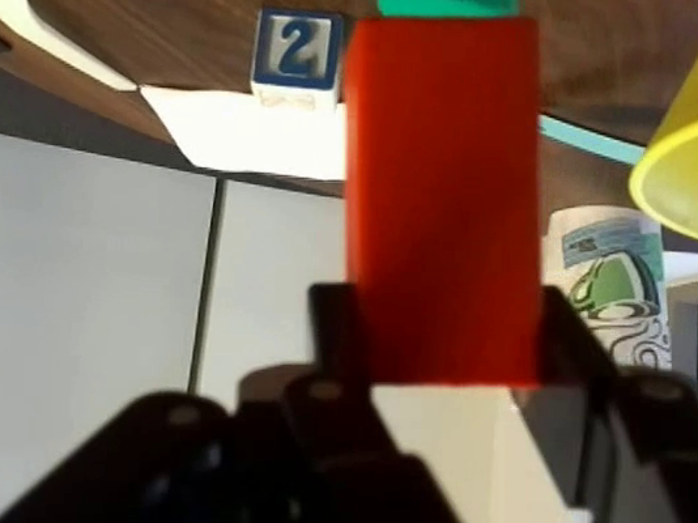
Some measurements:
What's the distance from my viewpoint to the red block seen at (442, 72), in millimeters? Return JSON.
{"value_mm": 157}
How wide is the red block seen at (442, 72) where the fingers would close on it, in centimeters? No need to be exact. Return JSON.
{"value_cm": 3}
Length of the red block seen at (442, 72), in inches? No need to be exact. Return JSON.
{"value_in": 2}
